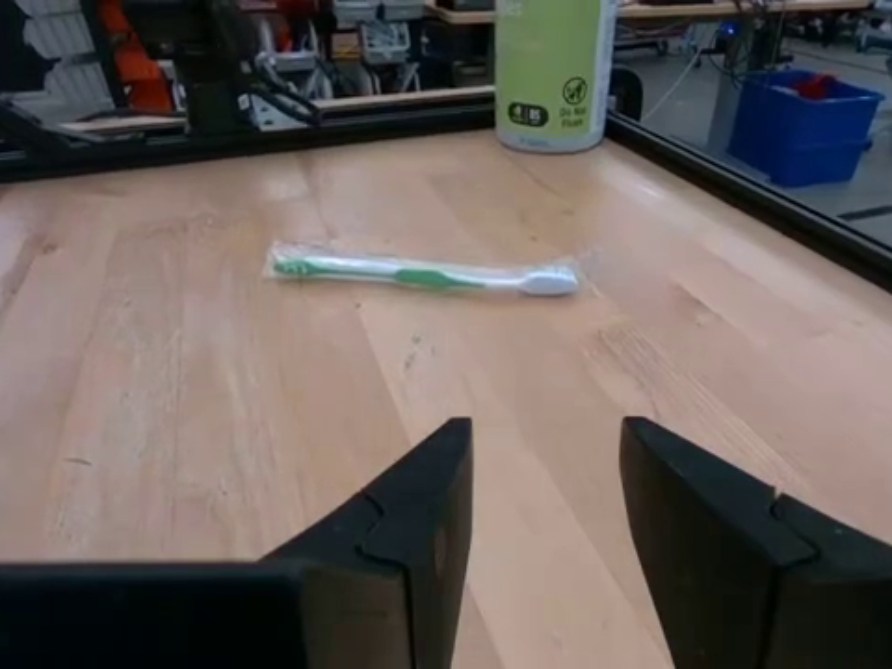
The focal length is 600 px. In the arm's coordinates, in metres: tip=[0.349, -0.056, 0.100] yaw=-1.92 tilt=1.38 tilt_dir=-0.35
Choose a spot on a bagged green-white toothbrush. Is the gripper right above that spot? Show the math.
Bagged green-white toothbrush: at (292, 261)
Where the gripper would land: below the image
Gap right in the image ≈ -0.136 m
Gap up in the image ≈ 0.269 m
Image right, in the arm's axes = (cos(yaw), sin(yaw)) = (cos(-1.92), sin(-1.92)) = (-0.342, -0.940)
Image up, in the arm's axes = (-sin(yaw), cos(yaw)) = (0.940, -0.342)
Move = gap right × image right + gap up × image up = -0.136 × (-0.342, -0.940) + 0.269 × (0.940, -0.342) = (0.299, 0.036) m
Goal = tip + move = (0.349, -0.056) + (0.299, 0.036) = (0.648, -0.020) m
Length of the move = √(0.299² + 0.036²) = 0.301 m
Lined up (within 0.02 m)? 0.301 ≥ 0.02, so no
